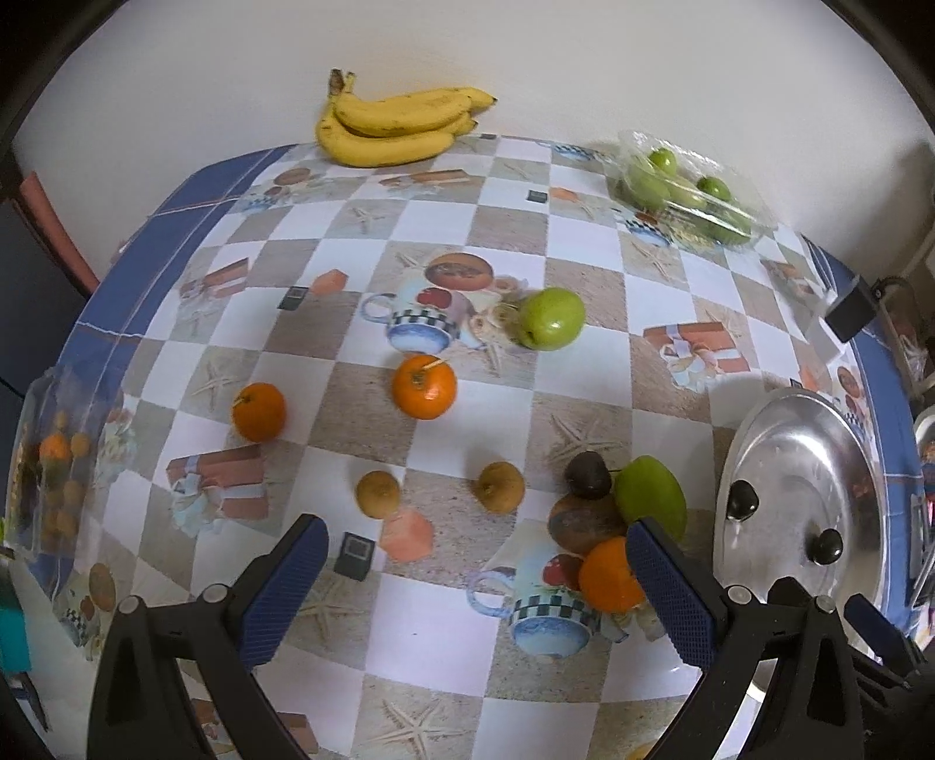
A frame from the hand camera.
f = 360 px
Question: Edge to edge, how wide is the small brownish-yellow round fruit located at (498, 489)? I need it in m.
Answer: 0.026 m

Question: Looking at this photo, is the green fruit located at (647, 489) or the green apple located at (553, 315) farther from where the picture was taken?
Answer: the green apple

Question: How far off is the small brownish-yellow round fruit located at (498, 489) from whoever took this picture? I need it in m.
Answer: 0.177 m

